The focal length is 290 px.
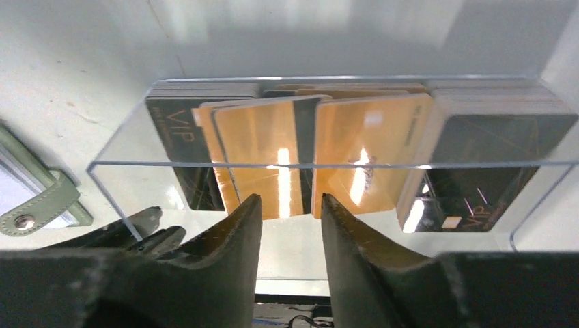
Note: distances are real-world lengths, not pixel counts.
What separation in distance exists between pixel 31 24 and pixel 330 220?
159 mm

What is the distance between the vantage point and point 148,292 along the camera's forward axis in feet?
0.131

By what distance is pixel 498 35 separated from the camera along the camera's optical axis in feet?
0.421

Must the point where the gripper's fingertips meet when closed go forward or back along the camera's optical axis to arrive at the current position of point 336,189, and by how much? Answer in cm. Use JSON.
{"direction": "forward", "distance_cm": 2.0}

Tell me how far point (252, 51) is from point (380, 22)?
5.8 cm

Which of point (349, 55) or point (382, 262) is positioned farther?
point (349, 55)

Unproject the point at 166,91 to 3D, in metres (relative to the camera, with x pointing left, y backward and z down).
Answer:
(0.059, -0.138, -0.035)

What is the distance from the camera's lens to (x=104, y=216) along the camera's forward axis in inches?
9.43

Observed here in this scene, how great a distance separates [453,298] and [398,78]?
0.420ft

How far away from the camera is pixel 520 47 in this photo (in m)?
0.131

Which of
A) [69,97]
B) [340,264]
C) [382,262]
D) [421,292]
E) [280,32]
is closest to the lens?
[421,292]

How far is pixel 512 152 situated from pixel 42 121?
257mm

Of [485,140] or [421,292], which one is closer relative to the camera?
[421,292]

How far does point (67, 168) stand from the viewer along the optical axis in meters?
0.199

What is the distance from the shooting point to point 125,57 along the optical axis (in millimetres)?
142

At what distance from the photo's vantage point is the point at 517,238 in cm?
24.2

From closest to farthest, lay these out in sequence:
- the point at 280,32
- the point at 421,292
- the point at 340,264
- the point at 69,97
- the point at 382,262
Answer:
the point at 421,292 < the point at 382,262 < the point at 340,264 < the point at 280,32 < the point at 69,97

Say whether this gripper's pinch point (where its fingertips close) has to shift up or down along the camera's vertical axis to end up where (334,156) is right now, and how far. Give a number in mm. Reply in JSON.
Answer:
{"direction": "up", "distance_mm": 21}

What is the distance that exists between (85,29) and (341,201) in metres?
0.157

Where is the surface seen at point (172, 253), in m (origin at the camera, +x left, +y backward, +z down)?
(0.031, -0.075, 0.023)

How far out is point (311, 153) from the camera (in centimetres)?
14.6

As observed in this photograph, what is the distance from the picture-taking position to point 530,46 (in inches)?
5.15

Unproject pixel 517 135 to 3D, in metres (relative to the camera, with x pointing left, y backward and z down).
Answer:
(-0.107, -0.138, -0.014)

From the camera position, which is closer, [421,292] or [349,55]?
[421,292]

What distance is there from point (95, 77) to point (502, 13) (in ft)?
0.631

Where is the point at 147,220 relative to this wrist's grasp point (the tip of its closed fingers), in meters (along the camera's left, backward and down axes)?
(0.075, -0.002, 0.011)

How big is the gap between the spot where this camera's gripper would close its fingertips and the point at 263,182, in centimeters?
2.2
